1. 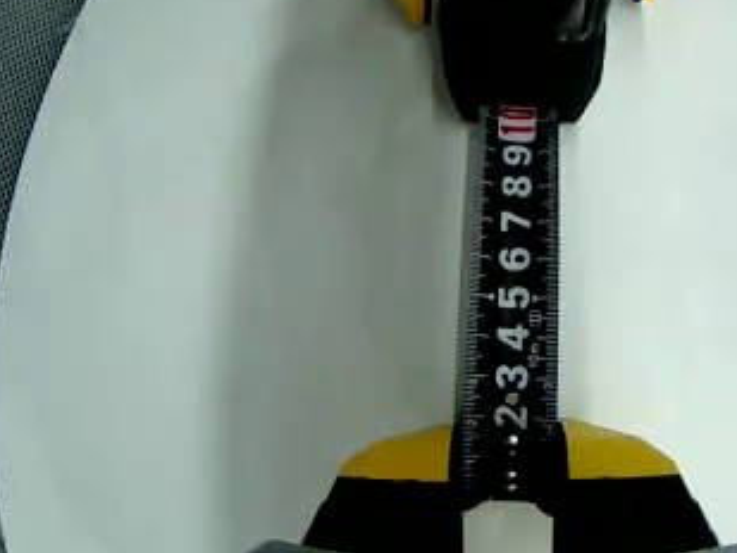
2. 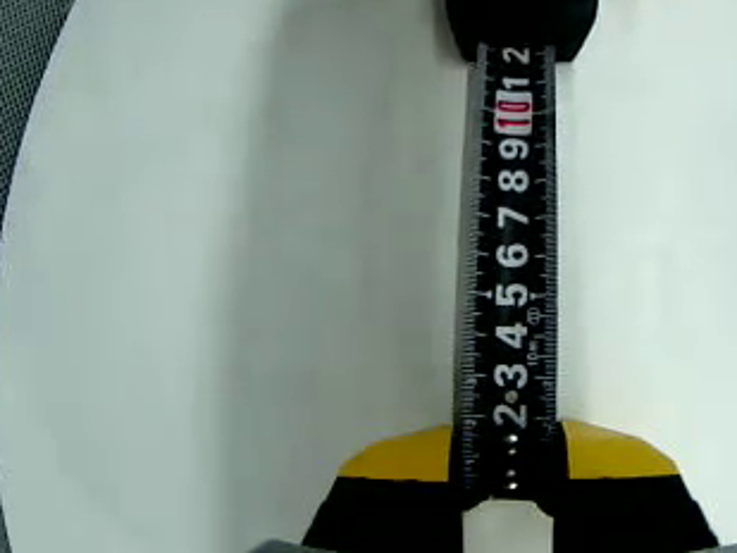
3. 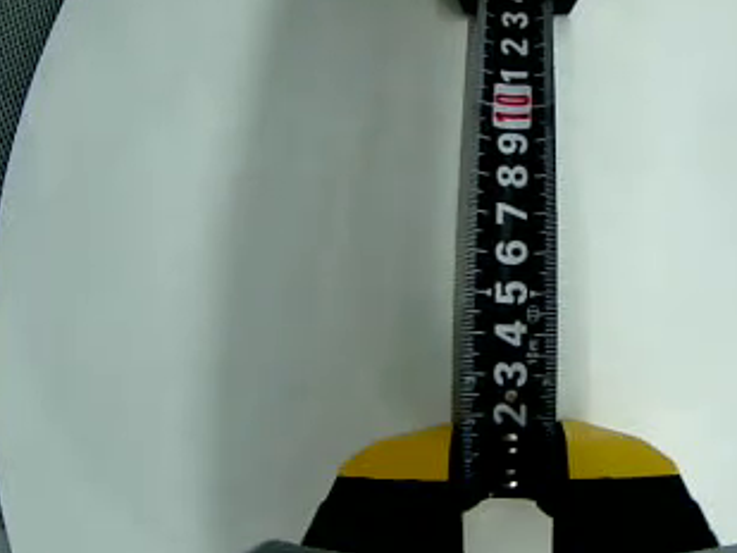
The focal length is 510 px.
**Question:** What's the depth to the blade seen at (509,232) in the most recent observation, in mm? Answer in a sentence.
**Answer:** The picture puts the blade seen at (509,232) in the most recent observation at a depth of 116 mm.

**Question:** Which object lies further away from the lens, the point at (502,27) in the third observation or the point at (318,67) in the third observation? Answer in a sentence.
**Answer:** Between the point at (318,67) in the third observation and the point at (502,27) in the third observation, the one that lies farther from the camera is the point at (318,67) in the third observation.

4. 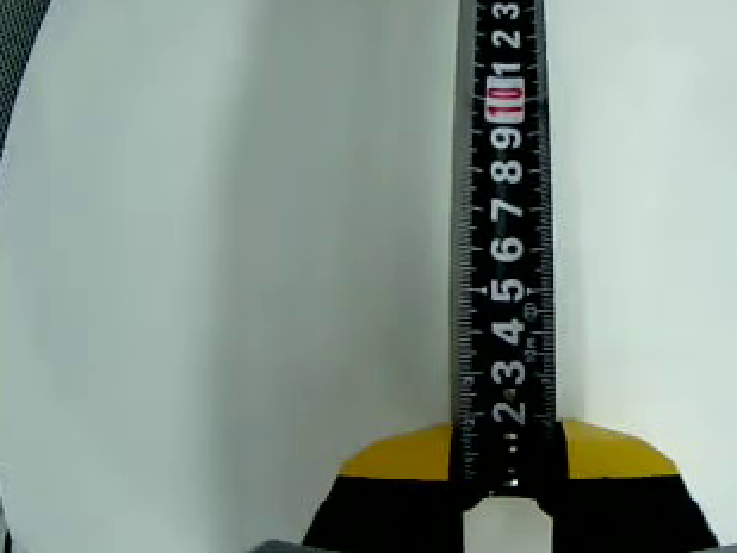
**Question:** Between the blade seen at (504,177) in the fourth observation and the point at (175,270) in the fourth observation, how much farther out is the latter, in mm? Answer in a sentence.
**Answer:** The depth gap between the blade seen at (504,177) in the fourth observation and the farther point at (175,270) in the fourth observation is 49 mm.

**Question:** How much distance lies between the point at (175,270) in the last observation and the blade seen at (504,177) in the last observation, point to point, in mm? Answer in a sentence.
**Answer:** In the real scene, the point at (175,270) in the last observation and the blade seen at (504,177) in the last observation are separated by 115 mm, point to point.

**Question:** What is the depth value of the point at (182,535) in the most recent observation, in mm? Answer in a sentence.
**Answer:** The distance from the camera to the point at (182,535) in the most recent observation is 161 mm.

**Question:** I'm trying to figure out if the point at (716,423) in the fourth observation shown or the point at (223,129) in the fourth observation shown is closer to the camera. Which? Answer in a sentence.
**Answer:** Comparing the point at (716,423) in the fourth observation shown and the point at (223,129) in the fourth observation shown, the smaller distance from the camera belongs to the point at (716,423) in the fourth observation shown.

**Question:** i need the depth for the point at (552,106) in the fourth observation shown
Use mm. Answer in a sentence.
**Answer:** The point at (552,106) in the fourth observation shown lies at roughly 132 mm from the camera.

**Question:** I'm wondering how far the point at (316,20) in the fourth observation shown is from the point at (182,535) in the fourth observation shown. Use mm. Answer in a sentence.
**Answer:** The direct distance between the point at (182,535) in the fourth observation shown and the point at (316,20) in the fourth observation shown works out to 190 mm.

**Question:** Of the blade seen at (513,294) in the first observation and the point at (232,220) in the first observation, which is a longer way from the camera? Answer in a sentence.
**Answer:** Looking at the blade seen at (513,294) in the first observation and the point at (232,220) in the first observation, the one further back is the point at (232,220) in the first observation.

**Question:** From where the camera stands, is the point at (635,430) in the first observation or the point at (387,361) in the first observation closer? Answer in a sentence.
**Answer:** Of the point at (635,430) in the first observation and the point at (387,361) in the first observation, the shallower in depth is the point at (635,430) in the first observation.

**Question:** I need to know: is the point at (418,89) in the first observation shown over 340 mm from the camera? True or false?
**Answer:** False.

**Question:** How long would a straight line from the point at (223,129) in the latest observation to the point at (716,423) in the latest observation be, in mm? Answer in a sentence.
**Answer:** distance from the point at (223,129) in the latest observation to the point at (716,423) in the latest observation is roughly 180 mm

